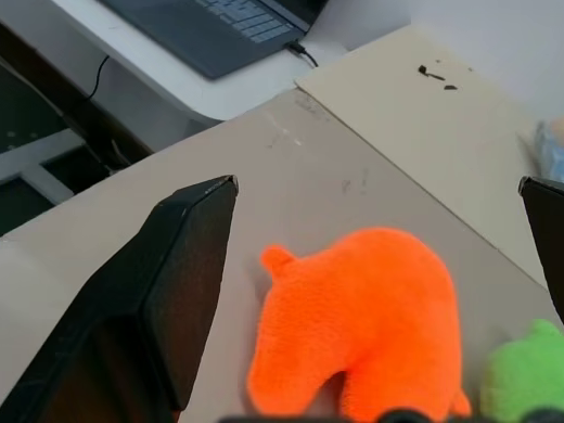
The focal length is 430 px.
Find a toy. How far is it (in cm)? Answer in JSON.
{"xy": [363, 320], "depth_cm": 18.2}
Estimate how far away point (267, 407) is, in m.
0.16
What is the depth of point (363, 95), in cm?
41.1
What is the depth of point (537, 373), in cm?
20.4
